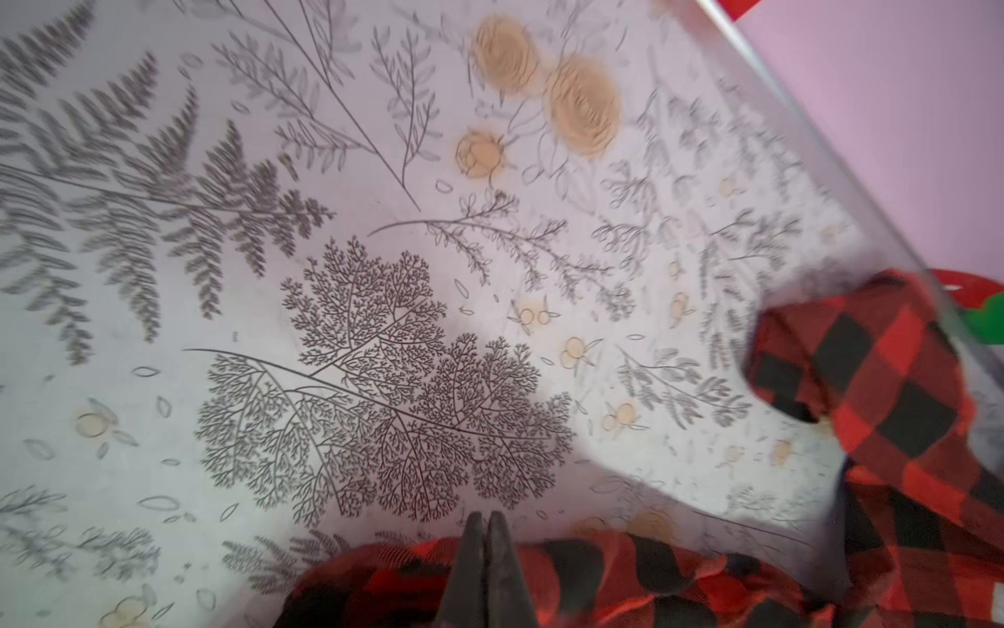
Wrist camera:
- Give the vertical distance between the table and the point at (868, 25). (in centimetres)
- 3 centimetres
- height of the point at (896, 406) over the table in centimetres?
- 4 centimetres
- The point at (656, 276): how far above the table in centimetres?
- 0 centimetres
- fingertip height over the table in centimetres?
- 6 centimetres
